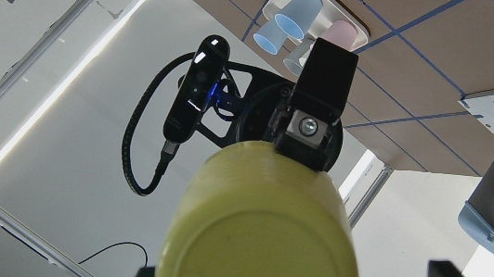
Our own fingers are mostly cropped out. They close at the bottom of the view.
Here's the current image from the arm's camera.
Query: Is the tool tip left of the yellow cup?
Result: no
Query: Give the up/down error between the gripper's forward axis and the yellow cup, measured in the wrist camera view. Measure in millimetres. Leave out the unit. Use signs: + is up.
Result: +17
